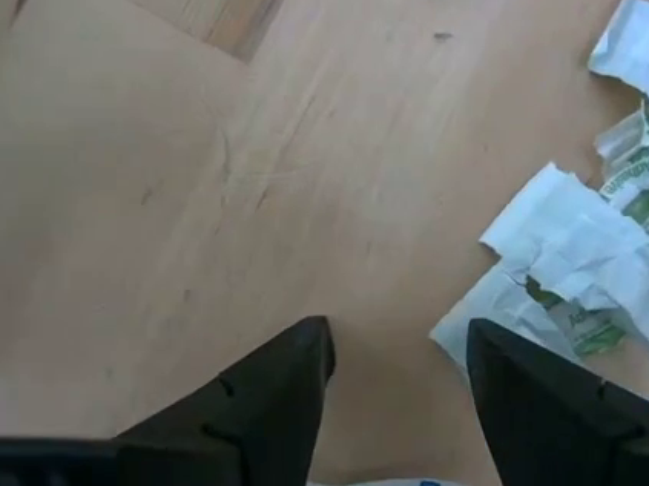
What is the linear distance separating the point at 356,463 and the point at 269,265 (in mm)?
48

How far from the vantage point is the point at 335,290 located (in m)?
0.108

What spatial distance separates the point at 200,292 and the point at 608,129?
0.100m

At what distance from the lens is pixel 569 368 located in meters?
0.078

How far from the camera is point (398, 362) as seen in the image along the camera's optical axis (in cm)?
11.0

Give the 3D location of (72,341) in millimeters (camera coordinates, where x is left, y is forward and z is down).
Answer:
(51, 102, 20)

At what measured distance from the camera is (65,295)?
4.00 inches

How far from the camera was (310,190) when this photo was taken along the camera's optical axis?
0.107 meters

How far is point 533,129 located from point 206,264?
79mm

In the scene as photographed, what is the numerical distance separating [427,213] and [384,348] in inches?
1.24

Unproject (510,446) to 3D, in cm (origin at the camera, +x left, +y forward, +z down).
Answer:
(-3.2, 8.4, 3.5)

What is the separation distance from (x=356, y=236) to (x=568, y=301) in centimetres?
4.9

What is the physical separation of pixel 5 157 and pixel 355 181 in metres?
0.070

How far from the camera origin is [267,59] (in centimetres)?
10.6

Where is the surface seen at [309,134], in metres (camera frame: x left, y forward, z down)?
(0.003, 0.107, -0.023)

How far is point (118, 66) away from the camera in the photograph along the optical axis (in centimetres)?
10.2

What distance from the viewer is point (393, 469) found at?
11.0 cm

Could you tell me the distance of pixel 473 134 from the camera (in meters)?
0.111
